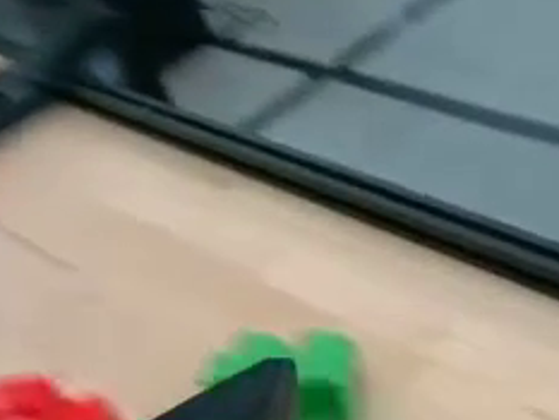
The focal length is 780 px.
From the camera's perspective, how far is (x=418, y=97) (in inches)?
83.78

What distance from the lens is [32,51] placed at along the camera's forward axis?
0.692 m

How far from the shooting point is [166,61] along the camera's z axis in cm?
259.7

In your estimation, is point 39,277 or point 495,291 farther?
point 39,277

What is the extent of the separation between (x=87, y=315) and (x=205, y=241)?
7.7cm

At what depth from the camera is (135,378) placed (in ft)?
1.341

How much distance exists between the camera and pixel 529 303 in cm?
36.7

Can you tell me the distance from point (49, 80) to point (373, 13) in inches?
81.37

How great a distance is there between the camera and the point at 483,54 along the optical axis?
2210 millimetres

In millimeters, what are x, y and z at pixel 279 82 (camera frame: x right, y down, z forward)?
(10, -375, 2380)

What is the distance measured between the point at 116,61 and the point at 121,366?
334mm

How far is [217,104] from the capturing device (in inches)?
93.30

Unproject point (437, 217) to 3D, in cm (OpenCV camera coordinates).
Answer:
(8.5, 0.4, 41.1)

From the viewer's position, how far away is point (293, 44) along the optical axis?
255.4cm

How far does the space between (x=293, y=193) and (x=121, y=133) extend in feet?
0.580

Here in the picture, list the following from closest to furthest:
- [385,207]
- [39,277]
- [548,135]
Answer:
[385,207] < [39,277] < [548,135]

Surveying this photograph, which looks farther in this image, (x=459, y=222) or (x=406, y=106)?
(x=406, y=106)

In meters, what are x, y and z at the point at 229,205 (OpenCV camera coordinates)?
(-0.029, -0.002, 0.504)

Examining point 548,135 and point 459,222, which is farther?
point 548,135

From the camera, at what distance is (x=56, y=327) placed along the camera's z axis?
45.7 centimetres

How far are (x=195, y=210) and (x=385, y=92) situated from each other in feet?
5.725

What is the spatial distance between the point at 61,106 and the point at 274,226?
27.6 centimetres

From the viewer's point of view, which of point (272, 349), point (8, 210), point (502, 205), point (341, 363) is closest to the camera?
point (341, 363)
